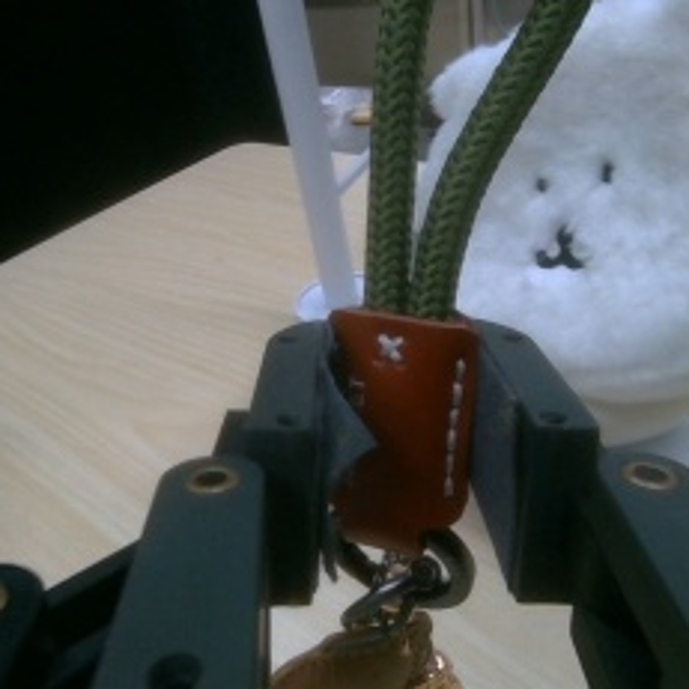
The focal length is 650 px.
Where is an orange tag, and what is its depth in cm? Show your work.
Pixel: (410, 356)
Endpoints: (390, 546), (406, 317)
Apparent span = √((406 - 390)² + (546 - 317)²) = 230 px
Real span ≈ 3.3 cm
Distance = focal length · real span / apparent span = 650 · 3.3 / 230 = 9.3 cm
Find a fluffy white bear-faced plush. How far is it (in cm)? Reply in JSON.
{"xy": [651, 228], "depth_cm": 18.9}
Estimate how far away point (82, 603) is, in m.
0.064
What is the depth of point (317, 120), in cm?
31.7
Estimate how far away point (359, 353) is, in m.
0.090
